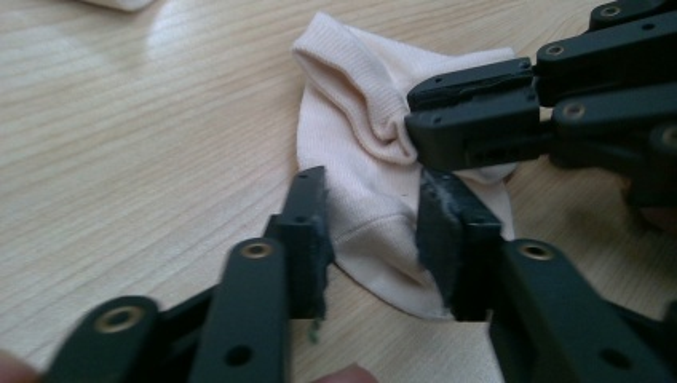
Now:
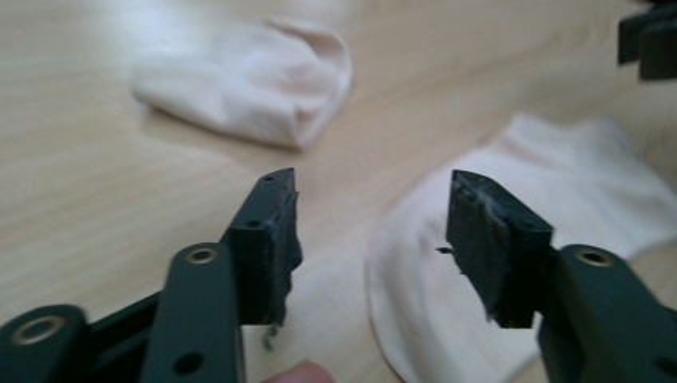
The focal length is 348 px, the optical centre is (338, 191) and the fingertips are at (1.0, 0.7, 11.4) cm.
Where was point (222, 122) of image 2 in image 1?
out of view
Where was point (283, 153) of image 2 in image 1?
[108, 15]
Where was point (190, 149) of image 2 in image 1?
out of view
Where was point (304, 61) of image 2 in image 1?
out of view
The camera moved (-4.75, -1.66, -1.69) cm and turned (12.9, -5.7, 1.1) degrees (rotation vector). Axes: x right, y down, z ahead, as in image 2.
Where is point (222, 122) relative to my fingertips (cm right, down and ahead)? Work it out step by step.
In image 1: out of view, so can't triangulate
Depth by eye ≈ 16.0 cm
Right of the camera = (x − centre x) × depth / focal length = (222 − 338) × 16.0 / 348 = -5.3 cm
Down from the camera = (y − centre y) × depth / focal length = (122 − 191) × 16.0 / 348 = -3.2 cm
From the fingertips = (right, down, depth) − fingertips = (-5.3, -3.2, 16.0) − (1.0, 0.7, 11.4) = (-6.3, -3.9, 4.6) cm
Between the fingers? no
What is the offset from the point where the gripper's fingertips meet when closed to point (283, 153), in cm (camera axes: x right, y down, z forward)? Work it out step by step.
In image 1: (108, 15)
Lens distortion: small
Without the rotation = (108, 15) rotated by (-12.9, 5.7, -1.1) degrees = (168, 115)
Disparity in x = 168 − 283 = -115 px
Pixels from centre = 168 − 338 = -170 px
Depth = (focal length × move right − pixels from centre × move ahead) / disparity = (348 × (-4.75) − (-170) × (-1.69)) / (-115) = (-1653 − 287.3) / (-115) = -1940.3 / (-115) = 16.9 cm
Right of the camera = (x − centre x) × depth / focal length = (283 − 338) × 16.9 / 348 = -2.7 cm
Down from the camera = (y − centre y) × depth / focal length = (153 − 191) × 16.9 / 348 = -1.8 cm
From the fingertips = (right, down, depth) − fingertips = (-2.7, -1.8, 16.9) − (1.0, 0.7, 11.4) = (-3.7, -2.5, 5.5) cm
Between the fingers? no
